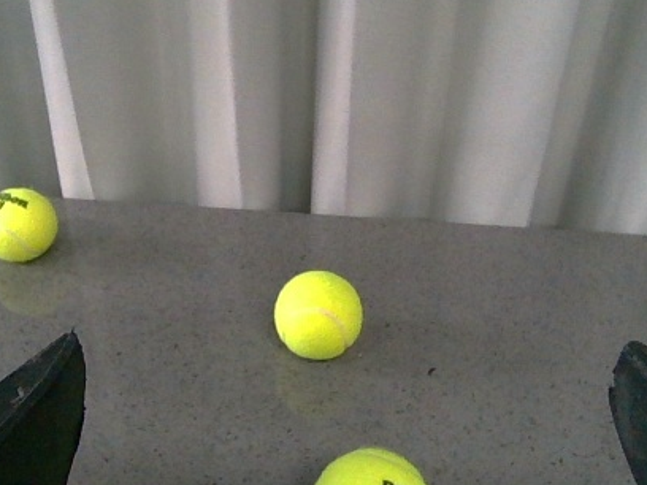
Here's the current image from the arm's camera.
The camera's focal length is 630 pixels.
At what distance from the camera does the spot at (592, 26) appear?
1) 60.2 cm
2) 196.7 cm
3) 108.8 cm
1)
Depth order question: does the spot at (167, 197) come after the spot at (573, 409) going away from the camera?
1) No
2) Yes
2)
What is the depth value of the spot at (587, 317)?
1) 89.3 cm
2) 23.3 cm
3) 57.1 cm
4) 36.5 cm
3)
From this vantage point, how far off is the spot at (636, 132)?
1) 65.5 cm
2) 45.8 cm
3) 22.3 cm
4) 32.0 cm
1)
I'm wondering how far the spot at (18, 289) is from the spot at (636, 132).
1) 62.3 cm
2) 94.7 cm
3) 40.9 cm
4) 144.1 cm
1)
I'd like the distance from the camera to the spot at (59, 26).
1) 57.1 cm
2) 101.5 cm
1)
How far apart are the spot at (167, 197) and the spot at (573, 409) in real space, point to point?
1) 48.1 cm
2) 28.8 cm
1)
